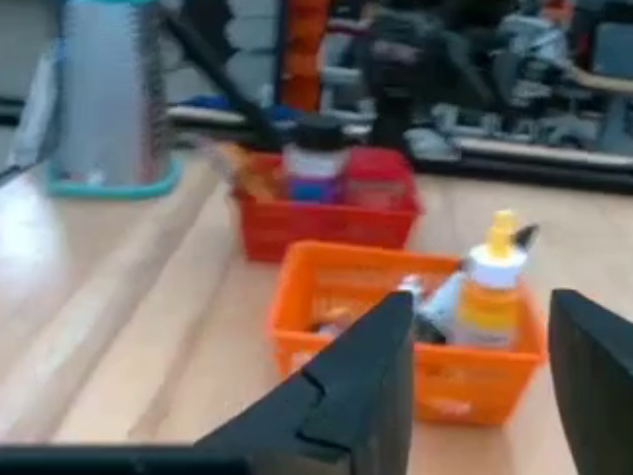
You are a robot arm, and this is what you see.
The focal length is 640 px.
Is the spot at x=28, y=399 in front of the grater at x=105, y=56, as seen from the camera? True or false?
True.

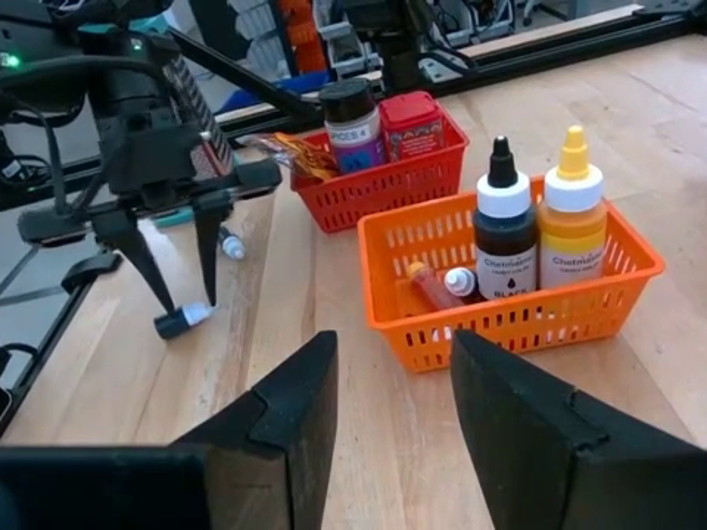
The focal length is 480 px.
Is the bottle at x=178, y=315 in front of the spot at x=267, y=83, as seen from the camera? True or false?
True.

